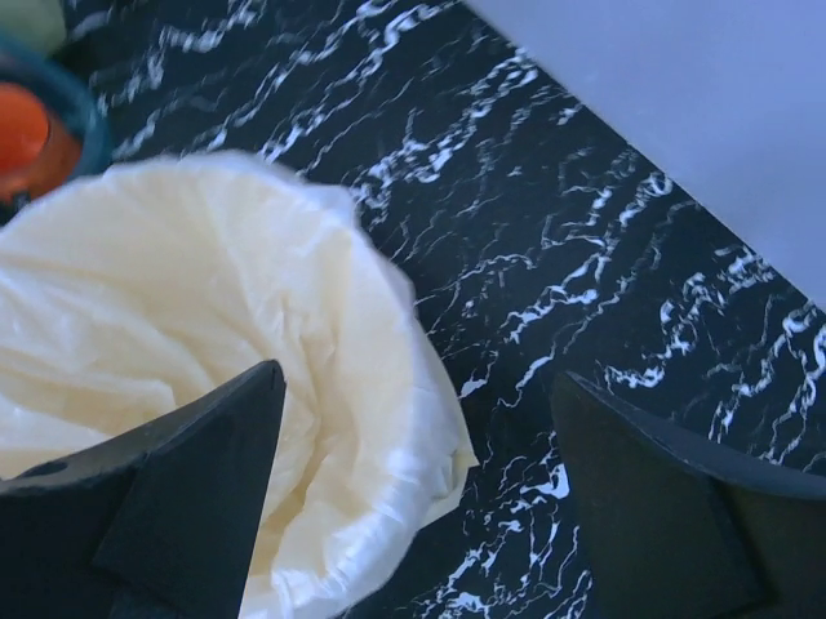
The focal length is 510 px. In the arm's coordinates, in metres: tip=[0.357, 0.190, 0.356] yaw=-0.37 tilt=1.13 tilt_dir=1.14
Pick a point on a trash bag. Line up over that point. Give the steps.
Trash bag: pixel (159, 276)
Spot straight below the gripper: (384, 408)
Error right in the picture ≈ -0.141 m
Error up in the picture ≈ 0.086 m
Picture right, in the arm's axes = (cos(yaw), sin(yaw)) = (cos(-0.37), sin(-0.37)) = (0.932, -0.362)
Picture up, in the arm's axes = (-sin(yaw), cos(yaw)) = (0.362, 0.932)
Move = error right × picture right + error up × picture up = -0.141 × (0.932, -0.362) + 0.086 × (0.362, 0.932) = (-0.100, 0.131) m
Target = tip + move = (0.357, 0.190) + (-0.100, 0.131) = (0.257, 0.321) m
Distance to move = √((-0.100)² + 0.131²) = 0.165 m
Lined up before the move (within 0.02 m)? 0.165 ≥ 0.02, so no
